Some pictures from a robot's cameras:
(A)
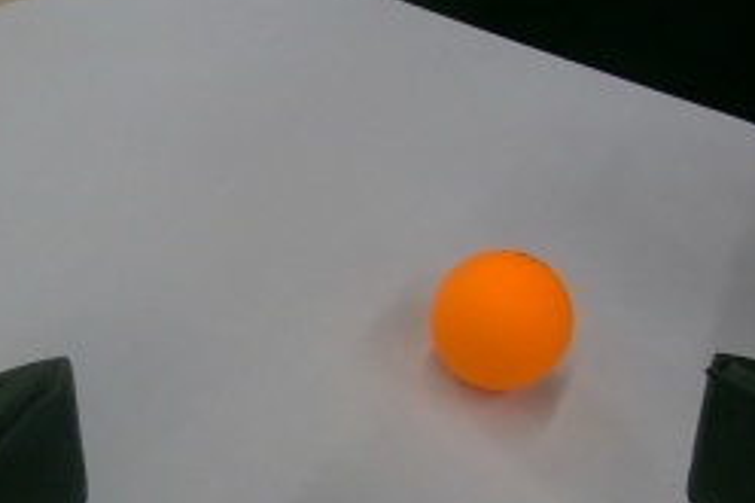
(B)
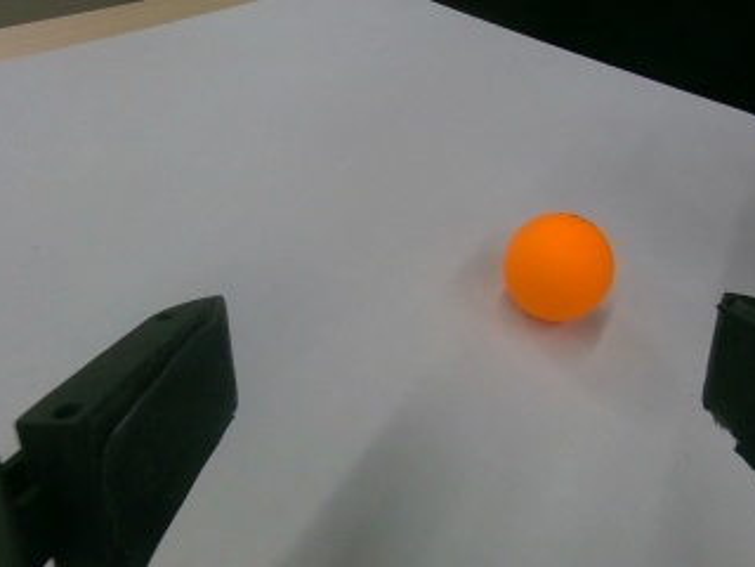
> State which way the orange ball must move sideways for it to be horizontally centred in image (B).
Left
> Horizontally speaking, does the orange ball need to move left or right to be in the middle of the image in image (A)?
Left
